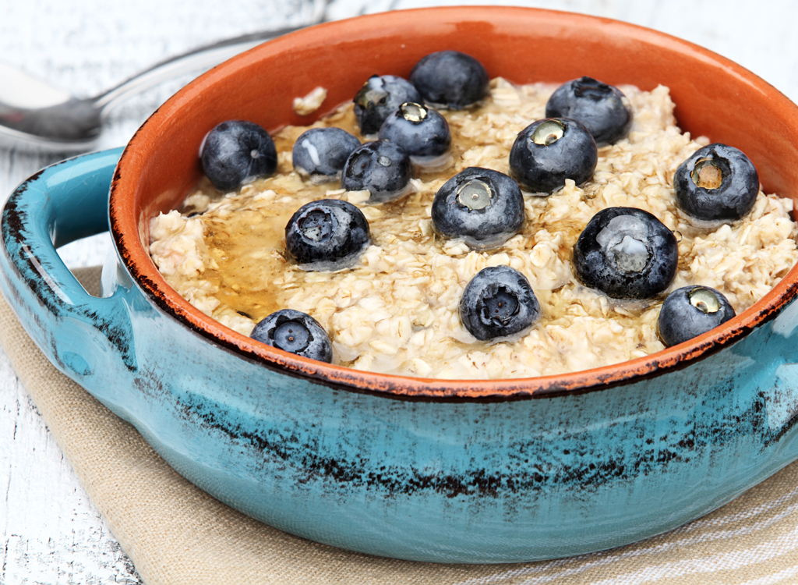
Question: Please report the distance between the lens and the spoon handle located at (x=186, y=65). [m] Leave out the unit.
Answer: 0.337

Question: width of the blueberry located at (x=626, y=254)? [m] Leave out the unit.
Answer: 0.016

Question: Work out how far the blueberry located at (x=626, y=254) is from the spoon handle located at (x=186, y=65). [m] Leave out the unit.
Answer: 0.168

